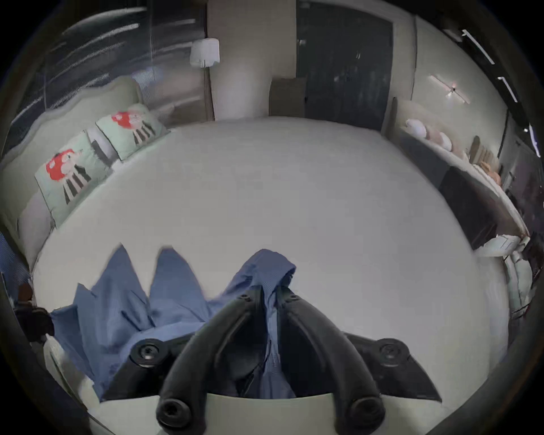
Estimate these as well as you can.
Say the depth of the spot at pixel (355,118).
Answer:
Roughly 2.003 metres.
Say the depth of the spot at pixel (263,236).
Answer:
Roughly 0.252 metres.
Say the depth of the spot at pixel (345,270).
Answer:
Roughly 0.207 metres.
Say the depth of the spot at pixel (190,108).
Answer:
Roughly 1.722 metres.
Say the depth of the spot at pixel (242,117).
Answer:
Roughly 2.225 metres.
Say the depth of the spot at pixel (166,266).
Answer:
Roughly 0.188 metres.
